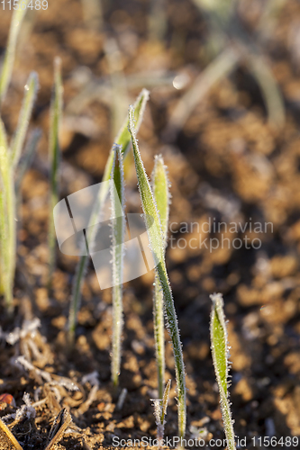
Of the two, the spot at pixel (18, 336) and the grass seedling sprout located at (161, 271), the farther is the spot at pixel (18, 336).
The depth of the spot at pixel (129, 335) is 22.8cm.
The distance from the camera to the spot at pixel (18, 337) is 19.9cm.
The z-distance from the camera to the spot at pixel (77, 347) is 21.3cm.
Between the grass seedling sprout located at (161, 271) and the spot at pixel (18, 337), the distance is 7.3cm.
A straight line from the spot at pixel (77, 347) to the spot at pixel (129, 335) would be 2.5cm long.
